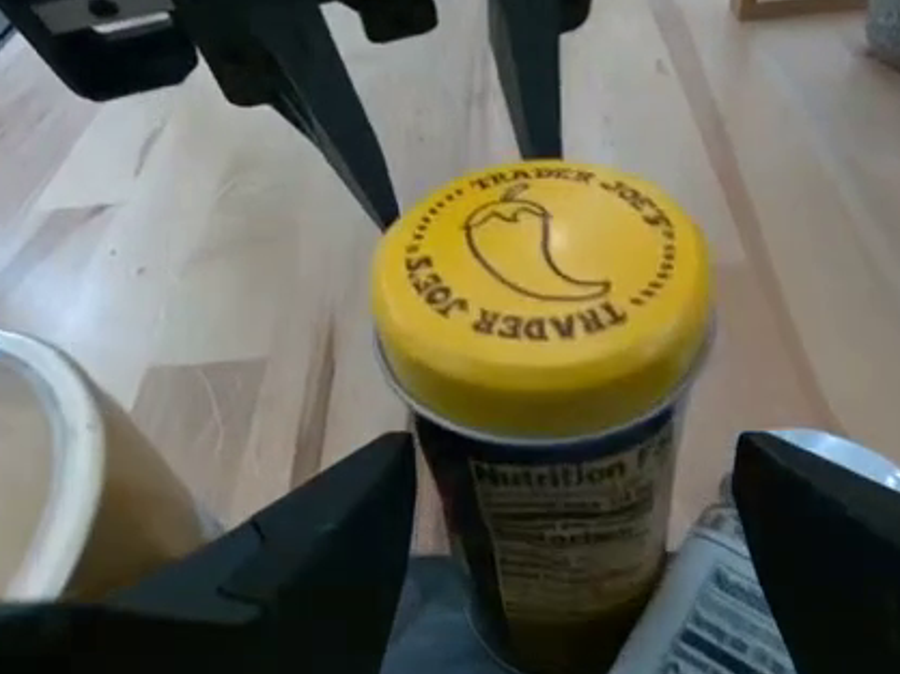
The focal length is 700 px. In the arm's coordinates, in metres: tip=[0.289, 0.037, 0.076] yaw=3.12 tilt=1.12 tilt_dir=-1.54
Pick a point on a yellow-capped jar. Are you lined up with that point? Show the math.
Yellow-capped jar: pixel (541, 270)
Where the gripper would land if lowered vertically: (578, 471)
Offset right in the picture ≈ -0.002 m
Offset up in the picture ≈ 0.009 m
Picture right, in the arm's axes = (cos(yaw), sin(yaw)) = (cos(3.12), sin(3.12)) = (-1.000, 0.022)
Picture up, in the arm's axes = (-sin(yaw), cos(yaw)) = (-0.022, -1.000)
Move = offset right × picture right + offset up × picture up = -0.002 × (-1.000, 0.022) + 0.009 × (-0.022, -1.000) = (0.002, -0.009) m
New position = tip + move = (0.289, 0.037) + (0.002, -0.009) = (0.291, 0.028) m
Length of the move = √(0.002² + (-0.009)²) = 0.009 m
Lined up (within 0.02 m)? 0.009 < 0.02, so yes
